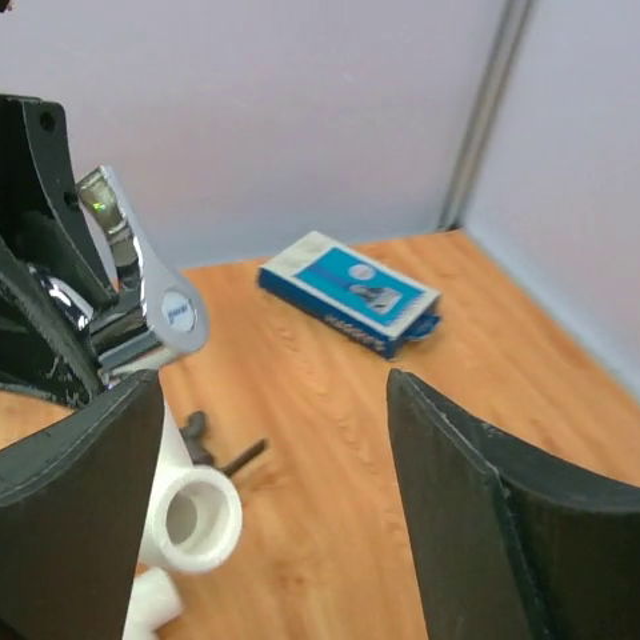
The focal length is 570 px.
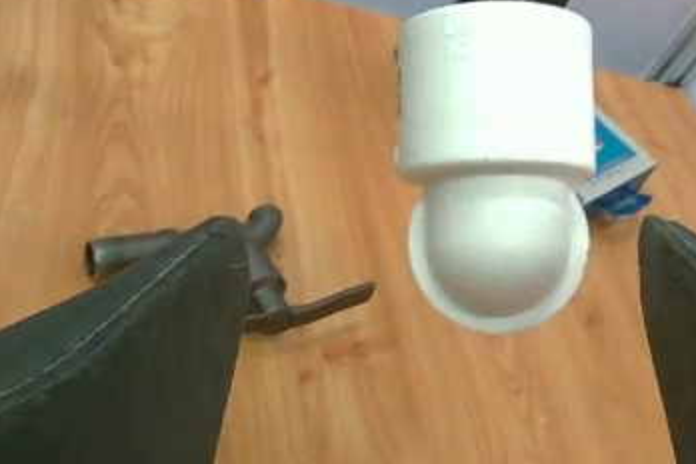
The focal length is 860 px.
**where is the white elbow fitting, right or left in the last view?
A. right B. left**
A

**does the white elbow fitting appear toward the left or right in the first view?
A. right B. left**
B

